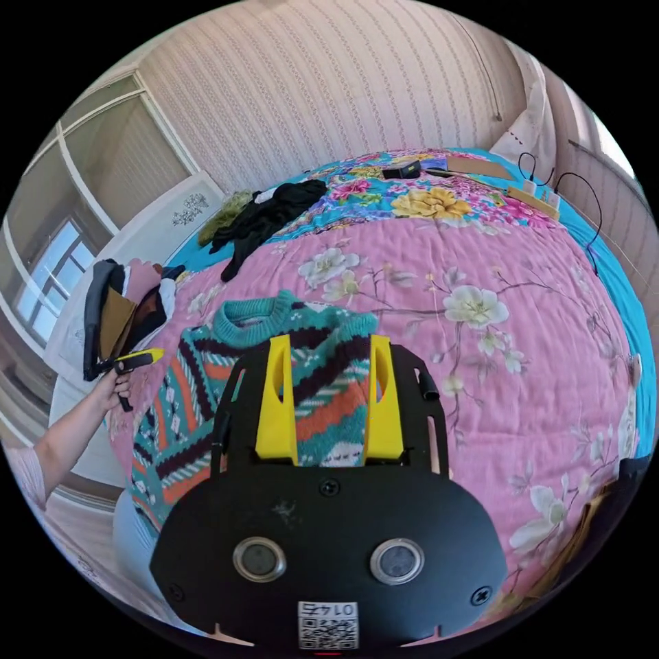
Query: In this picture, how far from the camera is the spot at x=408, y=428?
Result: I'd estimate 65mm.
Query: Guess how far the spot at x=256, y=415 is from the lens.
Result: It's roughly 70mm from the lens.
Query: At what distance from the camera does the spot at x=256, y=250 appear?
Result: Its depth is about 548mm.
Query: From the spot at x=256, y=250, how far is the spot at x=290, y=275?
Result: It comes to 249mm.
